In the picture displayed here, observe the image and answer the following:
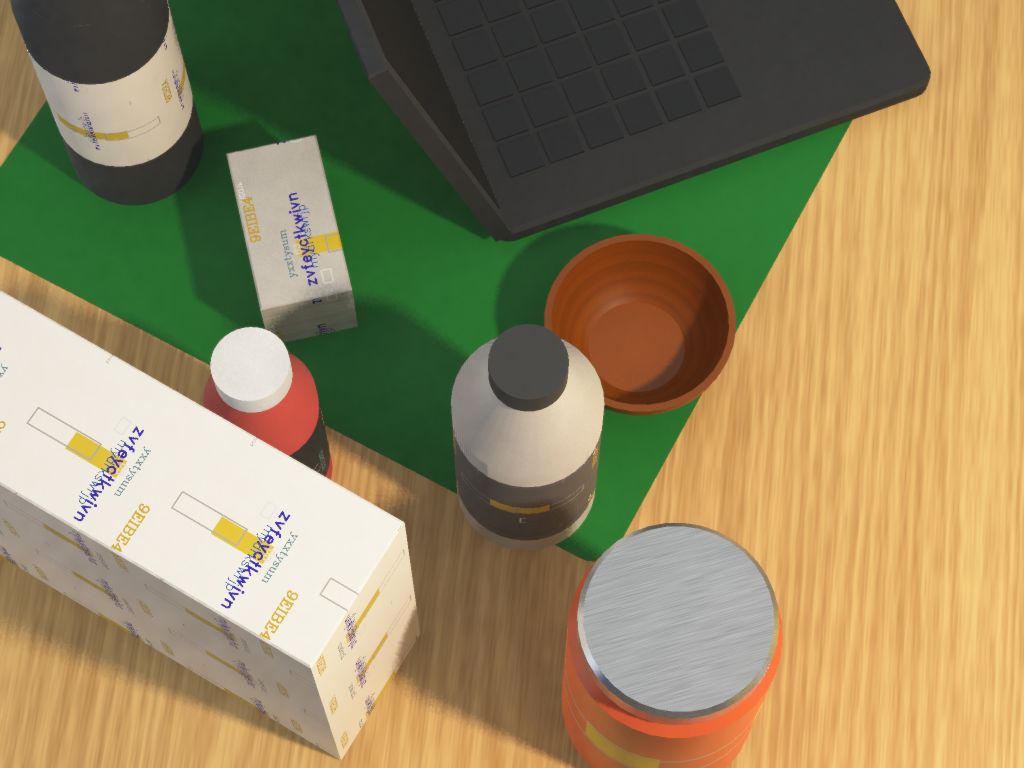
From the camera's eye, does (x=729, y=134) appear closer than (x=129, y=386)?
No

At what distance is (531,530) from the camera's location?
0.974 metres

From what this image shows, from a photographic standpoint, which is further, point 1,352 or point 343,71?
point 343,71

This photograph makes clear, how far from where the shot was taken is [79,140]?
1005mm

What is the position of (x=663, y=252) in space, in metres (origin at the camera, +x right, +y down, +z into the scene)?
(0.065, -0.057, 1.021)

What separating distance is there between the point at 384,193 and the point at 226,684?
237 mm

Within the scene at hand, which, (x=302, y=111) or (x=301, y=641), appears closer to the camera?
(x=301, y=641)

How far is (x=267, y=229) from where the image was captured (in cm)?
100.7

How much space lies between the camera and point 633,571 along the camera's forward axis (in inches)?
33.78

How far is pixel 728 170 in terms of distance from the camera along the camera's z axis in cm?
106.4

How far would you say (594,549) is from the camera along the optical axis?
100.1 centimetres

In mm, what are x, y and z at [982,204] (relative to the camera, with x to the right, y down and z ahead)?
(211, -80, 1058)

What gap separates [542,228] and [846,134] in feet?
0.481

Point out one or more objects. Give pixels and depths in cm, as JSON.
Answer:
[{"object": "bottle", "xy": [526, 438], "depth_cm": 89.5}, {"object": "jar", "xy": [669, 650], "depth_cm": 84.8}]

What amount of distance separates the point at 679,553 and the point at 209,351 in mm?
270

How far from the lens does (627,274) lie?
1.031m

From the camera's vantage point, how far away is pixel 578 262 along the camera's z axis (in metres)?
1.012

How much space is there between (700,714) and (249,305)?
310mm
